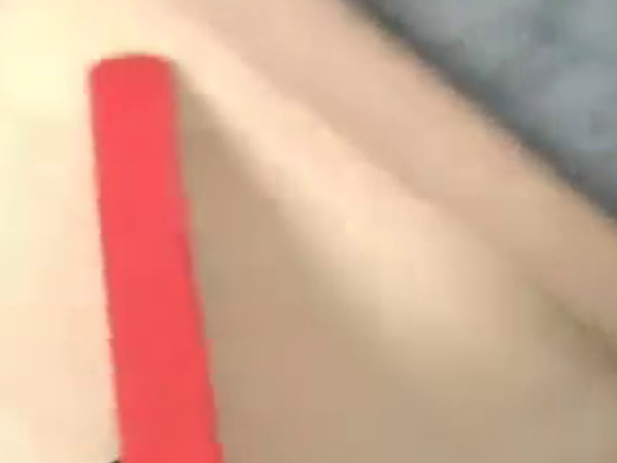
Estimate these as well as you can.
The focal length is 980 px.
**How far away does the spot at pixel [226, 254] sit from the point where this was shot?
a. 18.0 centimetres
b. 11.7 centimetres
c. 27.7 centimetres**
b

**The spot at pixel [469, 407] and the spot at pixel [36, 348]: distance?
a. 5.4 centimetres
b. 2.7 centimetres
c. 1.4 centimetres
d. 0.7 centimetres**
a

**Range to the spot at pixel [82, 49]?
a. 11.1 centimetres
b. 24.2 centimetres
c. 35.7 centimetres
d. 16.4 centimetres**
a

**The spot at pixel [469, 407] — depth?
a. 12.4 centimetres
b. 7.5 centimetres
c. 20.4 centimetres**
a

